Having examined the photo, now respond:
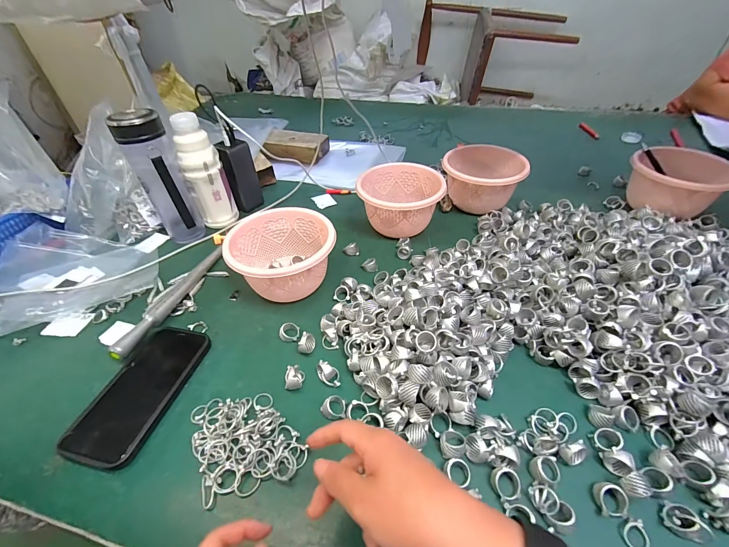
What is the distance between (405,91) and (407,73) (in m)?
0.294

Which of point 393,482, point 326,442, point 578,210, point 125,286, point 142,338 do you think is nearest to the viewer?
point 393,482

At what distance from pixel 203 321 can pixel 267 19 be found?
1592 millimetres

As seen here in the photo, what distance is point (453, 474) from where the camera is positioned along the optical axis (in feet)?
0.998

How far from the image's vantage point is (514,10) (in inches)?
65.98

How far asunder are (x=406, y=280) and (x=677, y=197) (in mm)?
499

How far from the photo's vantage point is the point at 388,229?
56.3 centimetres

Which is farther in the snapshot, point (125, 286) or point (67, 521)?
point (125, 286)

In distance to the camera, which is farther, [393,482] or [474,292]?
[474,292]

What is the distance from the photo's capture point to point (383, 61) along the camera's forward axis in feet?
5.382

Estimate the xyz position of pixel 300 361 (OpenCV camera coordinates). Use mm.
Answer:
(-79, 109, 401)

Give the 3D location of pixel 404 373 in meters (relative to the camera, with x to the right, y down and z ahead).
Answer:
(0.042, 0.104, 0.337)

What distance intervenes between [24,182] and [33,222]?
3.36 inches

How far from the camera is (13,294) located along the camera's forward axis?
485 millimetres

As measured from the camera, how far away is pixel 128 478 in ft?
1.021

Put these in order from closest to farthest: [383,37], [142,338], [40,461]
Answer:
[40,461], [142,338], [383,37]

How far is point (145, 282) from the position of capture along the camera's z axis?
1.667 feet

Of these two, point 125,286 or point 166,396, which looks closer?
point 166,396

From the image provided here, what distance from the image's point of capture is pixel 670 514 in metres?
0.272

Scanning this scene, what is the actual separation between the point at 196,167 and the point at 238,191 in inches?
3.82

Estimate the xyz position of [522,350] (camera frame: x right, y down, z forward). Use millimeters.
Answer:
(195, 95, 400)

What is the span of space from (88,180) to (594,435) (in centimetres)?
80.2

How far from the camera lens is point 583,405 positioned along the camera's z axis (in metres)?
0.347
